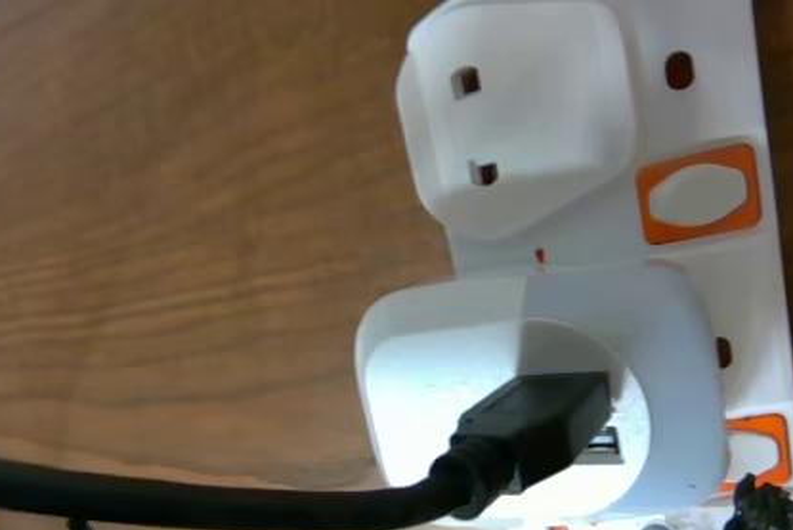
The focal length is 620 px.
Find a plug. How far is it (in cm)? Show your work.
Location: (513, 79)
Edge pixels: (406, 132), (630, 95)
Size in the image = √((630 − 406)² + (132 − 95)²) = 227 px
Actual size ≈ 4.7 cm
Depth = focal length × actual size ÷ size in the image = 620 × 4.7 ÷ 227 = 12.8 cm
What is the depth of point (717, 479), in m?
0.10
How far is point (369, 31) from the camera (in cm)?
16.8
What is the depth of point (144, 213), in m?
0.23
